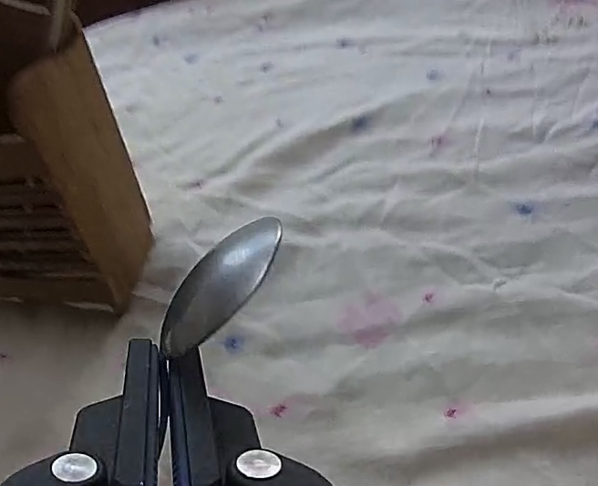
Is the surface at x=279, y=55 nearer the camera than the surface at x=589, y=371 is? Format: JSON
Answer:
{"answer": false}
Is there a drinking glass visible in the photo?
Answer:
No, there is no drinking glass in view.
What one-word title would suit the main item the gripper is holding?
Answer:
Spoon
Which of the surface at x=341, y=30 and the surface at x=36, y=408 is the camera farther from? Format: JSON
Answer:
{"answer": "surface at x=341, y=30"}
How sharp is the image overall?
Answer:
The image is somewhat soft and slightly blurry.
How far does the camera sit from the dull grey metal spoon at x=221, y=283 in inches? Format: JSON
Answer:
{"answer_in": 4.4}
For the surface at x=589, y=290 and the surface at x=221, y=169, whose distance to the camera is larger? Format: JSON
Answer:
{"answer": "surface at x=221, y=169"}
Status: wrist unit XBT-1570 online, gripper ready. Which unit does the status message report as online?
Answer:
Wrist unit XBT-1570
